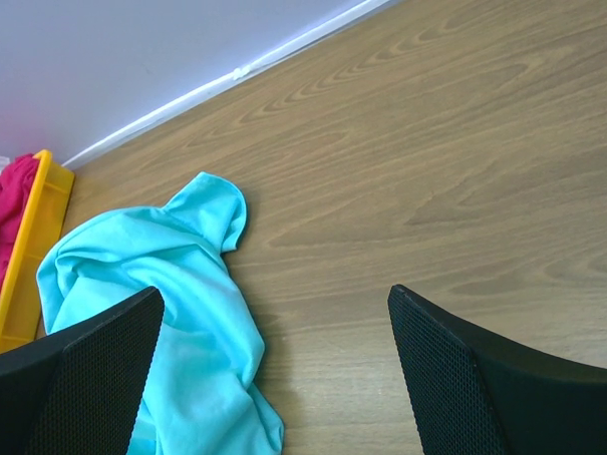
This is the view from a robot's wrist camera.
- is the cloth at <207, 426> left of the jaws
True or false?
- True.
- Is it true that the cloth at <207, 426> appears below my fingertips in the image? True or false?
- True.
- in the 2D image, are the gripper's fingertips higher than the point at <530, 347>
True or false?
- True.
